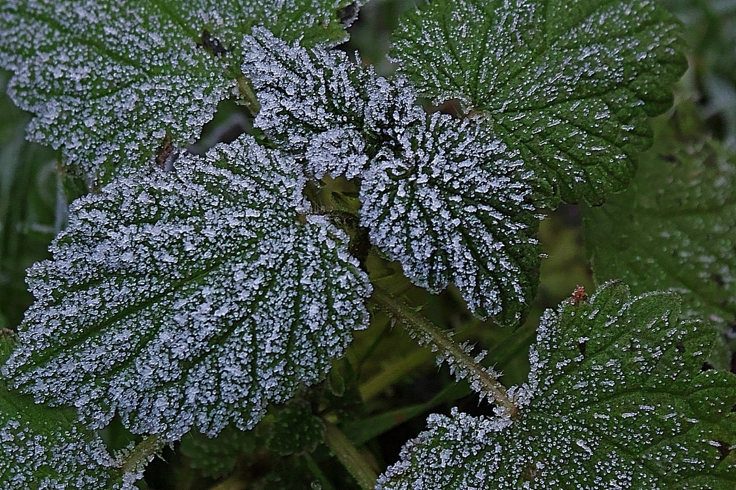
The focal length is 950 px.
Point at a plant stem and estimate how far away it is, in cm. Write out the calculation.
Location: (442, 345)
Edges: (373, 290), (517, 410)
Size in pixels = √((517 - 373)² + (410 - 290)²) = 187 px
Physical size ≈ 2.7 cm
Distance from the camera = focal length × physical size / size in pixels = 950 × 2.7 / 187 = 13.7 cm
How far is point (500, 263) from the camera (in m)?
0.130
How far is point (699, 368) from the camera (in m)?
0.131
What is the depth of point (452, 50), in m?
0.139
